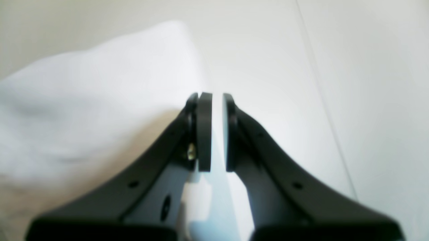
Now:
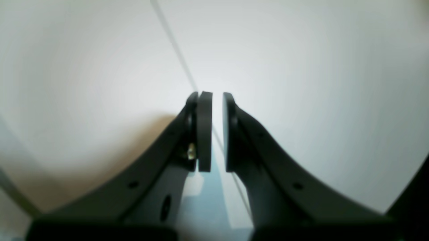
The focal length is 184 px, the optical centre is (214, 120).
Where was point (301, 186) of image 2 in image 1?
on the gripper
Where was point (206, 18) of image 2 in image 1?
[338, 104]
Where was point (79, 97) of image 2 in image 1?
hidden
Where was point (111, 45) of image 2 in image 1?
[287, 118]
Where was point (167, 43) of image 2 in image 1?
[315, 119]
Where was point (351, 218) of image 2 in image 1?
on the gripper
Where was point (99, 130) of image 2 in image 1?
hidden
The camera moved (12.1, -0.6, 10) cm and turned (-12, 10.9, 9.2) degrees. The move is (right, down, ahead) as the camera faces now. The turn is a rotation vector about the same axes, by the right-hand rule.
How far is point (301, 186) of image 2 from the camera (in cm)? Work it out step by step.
Match in image 1: it moves with the camera, so can't triangulate
Depth by eye ≈ 5.6 cm
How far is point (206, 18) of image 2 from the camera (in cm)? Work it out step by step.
Match in image 1: (338, 104)
Lens distortion: small
Without the rotation = (338, 104) rotated by (12, -10.9, -9.2) degrees = (290, 51)
Parallax in x = 290 - 206 = 84 px
Pixels from centre = 290 - 214 = 76 px
Depth = (focal length · move right - pixels from centre · move ahead) / parallax = (184 · 12.1 - 76 · 10) / 84 = (2226.4 - 760) / 84 = 1466.4 / 84 = 17.5 cm
